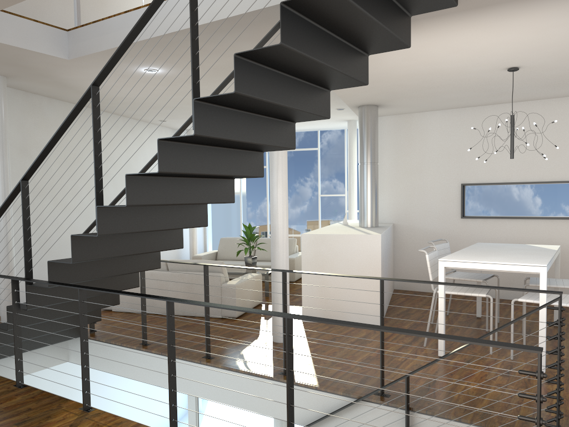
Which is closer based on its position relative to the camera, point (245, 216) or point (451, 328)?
point (451, 328)

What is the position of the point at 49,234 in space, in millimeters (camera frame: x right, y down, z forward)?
(-2768, 94, 5807)

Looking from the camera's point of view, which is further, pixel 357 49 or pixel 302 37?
pixel 357 49

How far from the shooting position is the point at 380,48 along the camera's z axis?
266cm

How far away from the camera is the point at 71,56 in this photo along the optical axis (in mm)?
4219

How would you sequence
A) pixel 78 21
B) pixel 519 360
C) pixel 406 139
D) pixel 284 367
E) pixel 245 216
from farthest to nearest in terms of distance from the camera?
1. pixel 245 216
2. pixel 406 139
3. pixel 78 21
4. pixel 519 360
5. pixel 284 367

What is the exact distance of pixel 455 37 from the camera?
315 centimetres

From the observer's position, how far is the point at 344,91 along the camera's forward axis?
4.73m

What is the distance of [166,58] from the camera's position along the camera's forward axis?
4.24 meters

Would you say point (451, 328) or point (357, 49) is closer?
point (357, 49)

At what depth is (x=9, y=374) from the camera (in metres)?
4.04

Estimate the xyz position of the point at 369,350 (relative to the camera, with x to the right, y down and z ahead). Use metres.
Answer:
(0.66, 0.96, 3.82)

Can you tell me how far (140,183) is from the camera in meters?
2.67

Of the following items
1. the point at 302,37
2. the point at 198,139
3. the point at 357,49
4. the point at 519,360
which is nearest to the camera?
the point at 302,37

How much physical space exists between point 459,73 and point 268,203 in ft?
18.6

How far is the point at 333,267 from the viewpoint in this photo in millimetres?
4617

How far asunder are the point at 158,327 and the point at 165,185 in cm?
219

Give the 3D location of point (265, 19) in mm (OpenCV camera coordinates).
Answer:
(-131, -1407, 3356)

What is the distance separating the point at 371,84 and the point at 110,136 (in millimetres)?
4056

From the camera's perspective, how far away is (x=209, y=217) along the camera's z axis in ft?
32.1

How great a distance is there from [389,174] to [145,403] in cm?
507

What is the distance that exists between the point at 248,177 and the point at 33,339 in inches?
91.6

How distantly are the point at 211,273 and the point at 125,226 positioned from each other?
82.1 inches
